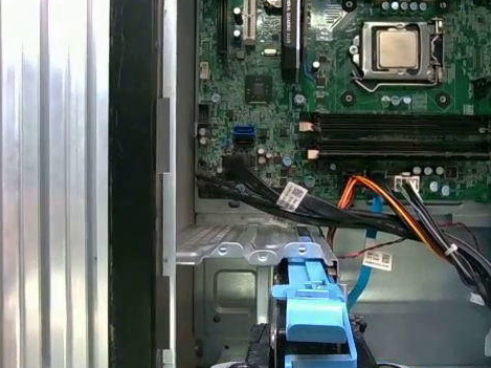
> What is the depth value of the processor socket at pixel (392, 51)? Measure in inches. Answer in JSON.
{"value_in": 12.6}
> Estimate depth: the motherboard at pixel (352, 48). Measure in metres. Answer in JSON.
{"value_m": 0.325}
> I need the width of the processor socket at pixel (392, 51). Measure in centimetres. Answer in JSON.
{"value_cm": 4.8}
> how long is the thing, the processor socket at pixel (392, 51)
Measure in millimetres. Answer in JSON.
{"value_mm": 72}
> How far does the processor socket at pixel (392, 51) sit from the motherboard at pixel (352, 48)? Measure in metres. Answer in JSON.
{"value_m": 0.031}
